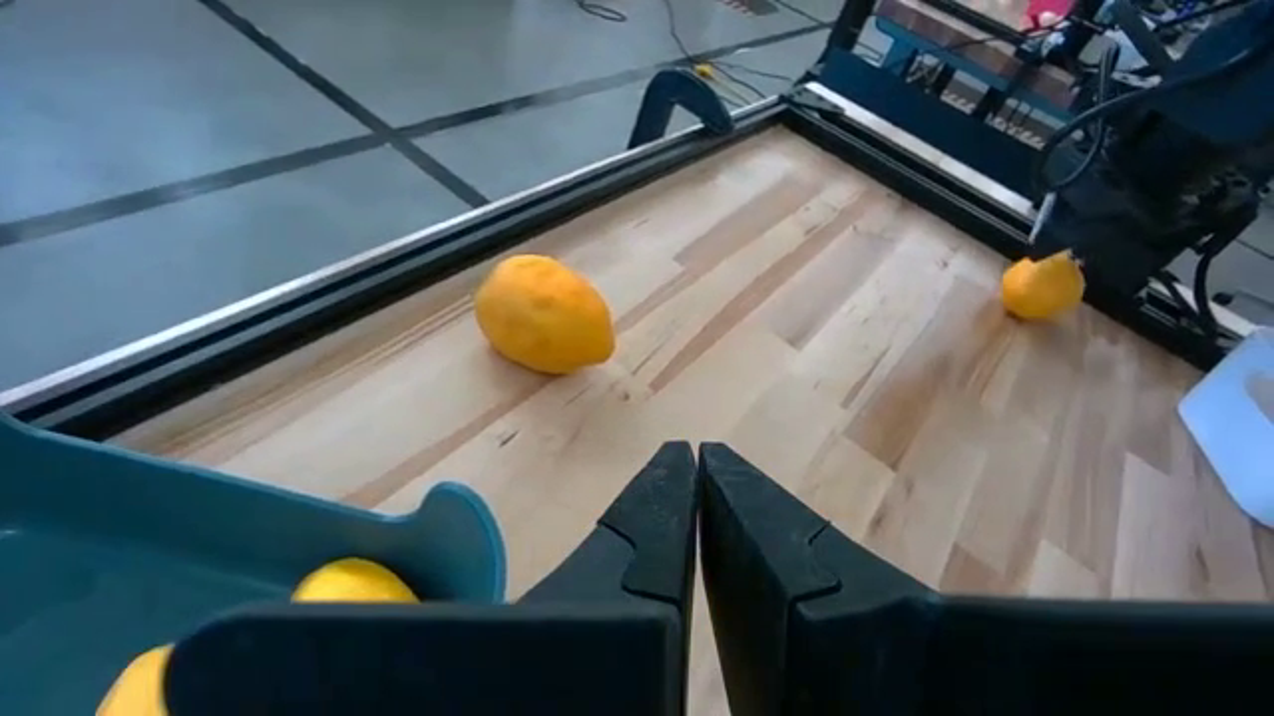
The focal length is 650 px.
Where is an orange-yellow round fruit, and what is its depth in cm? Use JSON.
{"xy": [542, 311], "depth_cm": 32.4}
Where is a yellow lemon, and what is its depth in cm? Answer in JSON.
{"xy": [351, 579], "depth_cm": 20.7}
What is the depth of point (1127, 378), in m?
0.54
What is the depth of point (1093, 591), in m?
0.36
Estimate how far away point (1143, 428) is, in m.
0.49
